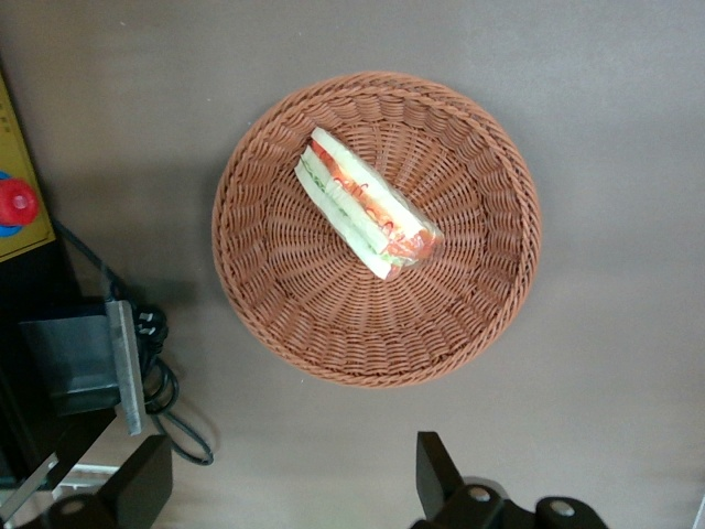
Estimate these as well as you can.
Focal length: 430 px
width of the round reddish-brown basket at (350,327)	28.8 cm.
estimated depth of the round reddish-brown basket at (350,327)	46.5 cm.
